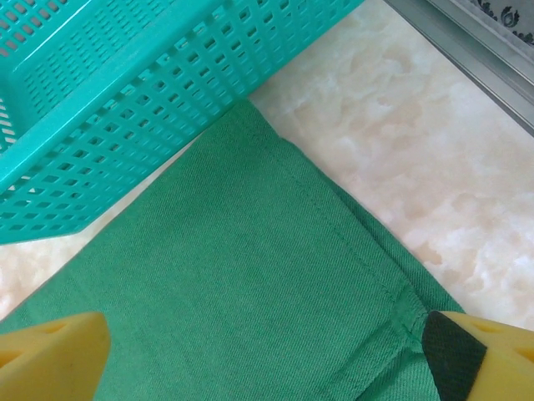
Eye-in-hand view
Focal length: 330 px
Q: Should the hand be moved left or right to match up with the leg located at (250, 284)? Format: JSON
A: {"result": "left"}
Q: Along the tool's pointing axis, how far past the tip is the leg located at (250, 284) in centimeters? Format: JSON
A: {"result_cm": 8.7}
